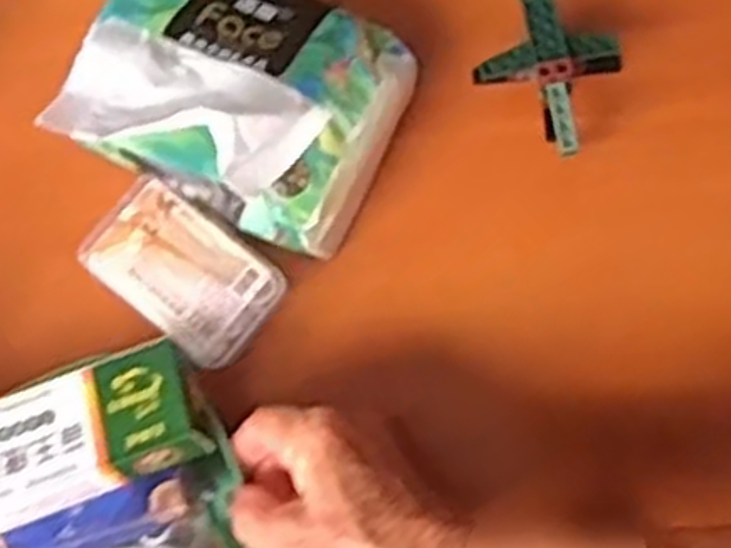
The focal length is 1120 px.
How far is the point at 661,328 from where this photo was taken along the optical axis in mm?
525

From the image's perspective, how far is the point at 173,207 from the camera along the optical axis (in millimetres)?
520

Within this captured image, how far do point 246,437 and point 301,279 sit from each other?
8.0 centimetres

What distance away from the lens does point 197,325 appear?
0.51 metres

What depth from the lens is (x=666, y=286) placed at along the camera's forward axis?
0.53 meters

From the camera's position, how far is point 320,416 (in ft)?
1.52

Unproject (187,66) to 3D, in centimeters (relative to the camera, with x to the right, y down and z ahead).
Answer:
(-7.4, -9.1, 49.6)

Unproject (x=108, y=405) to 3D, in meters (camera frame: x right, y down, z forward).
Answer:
(-0.101, 0.052, 0.484)

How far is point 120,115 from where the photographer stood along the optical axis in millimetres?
487

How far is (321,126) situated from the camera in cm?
48.3

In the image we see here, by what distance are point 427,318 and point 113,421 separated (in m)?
0.14

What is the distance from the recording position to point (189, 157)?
19.93 inches

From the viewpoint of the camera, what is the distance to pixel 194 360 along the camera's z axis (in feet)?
1.68

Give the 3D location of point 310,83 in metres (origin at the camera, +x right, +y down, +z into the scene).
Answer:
(-0.022, -0.083, 0.489)
